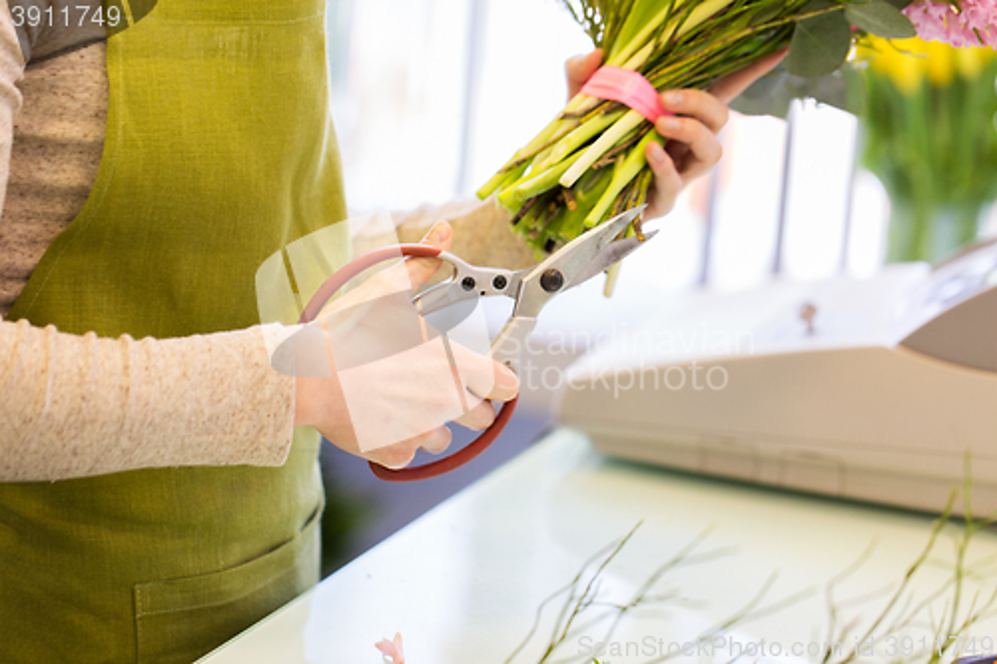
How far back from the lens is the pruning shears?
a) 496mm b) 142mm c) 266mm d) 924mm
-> a
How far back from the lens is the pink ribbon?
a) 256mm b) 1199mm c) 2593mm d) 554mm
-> d
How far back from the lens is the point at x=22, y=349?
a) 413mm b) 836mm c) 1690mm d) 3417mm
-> a
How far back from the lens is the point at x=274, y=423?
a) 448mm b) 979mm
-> a
